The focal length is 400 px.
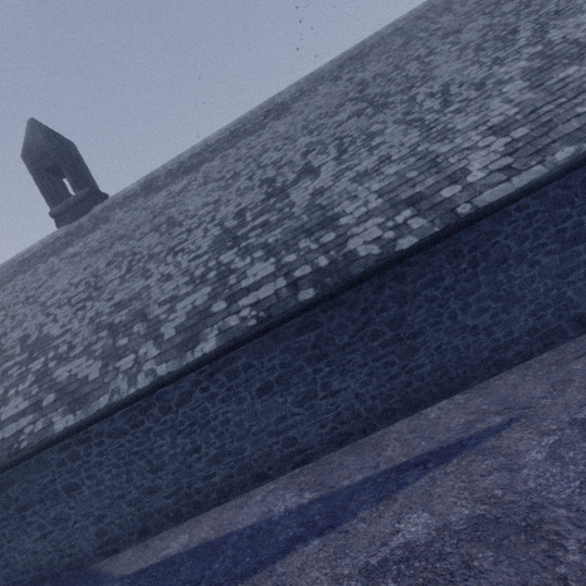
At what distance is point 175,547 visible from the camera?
23.0 feet

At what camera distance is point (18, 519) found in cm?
785

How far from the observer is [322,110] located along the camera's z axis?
1244 centimetres

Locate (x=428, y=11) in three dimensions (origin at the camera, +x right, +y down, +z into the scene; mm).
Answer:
(4087, -8662, 13806)

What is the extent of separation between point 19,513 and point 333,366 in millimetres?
7523

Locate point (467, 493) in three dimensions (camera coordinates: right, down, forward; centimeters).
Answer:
(214, 252, 509)

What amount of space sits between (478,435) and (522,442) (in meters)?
0.68

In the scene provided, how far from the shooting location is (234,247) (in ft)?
31.5

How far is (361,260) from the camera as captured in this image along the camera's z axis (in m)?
7.80

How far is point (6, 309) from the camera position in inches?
475

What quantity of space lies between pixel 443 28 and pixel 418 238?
27.7ft

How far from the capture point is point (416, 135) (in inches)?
381

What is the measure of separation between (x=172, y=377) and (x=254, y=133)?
8922 mm

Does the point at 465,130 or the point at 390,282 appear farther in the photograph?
the point at 465,130

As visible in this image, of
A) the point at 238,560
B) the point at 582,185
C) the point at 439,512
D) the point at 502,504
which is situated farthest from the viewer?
the point at 582,185

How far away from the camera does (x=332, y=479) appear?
686cm

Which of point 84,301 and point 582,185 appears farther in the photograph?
point 84,301

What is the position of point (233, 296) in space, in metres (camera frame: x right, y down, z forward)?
(-1.30, 0.09, 8.45)

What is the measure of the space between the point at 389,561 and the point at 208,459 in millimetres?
4385

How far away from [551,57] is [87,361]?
1221 centimetres

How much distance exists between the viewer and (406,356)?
7.84 meters

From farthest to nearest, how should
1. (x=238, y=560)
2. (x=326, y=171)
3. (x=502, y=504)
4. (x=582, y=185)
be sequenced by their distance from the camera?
(x=326, y=171)
(x=582, y=185)
(x=238, y=560)
(x=502, y=504)

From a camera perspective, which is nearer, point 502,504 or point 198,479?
point 502,504
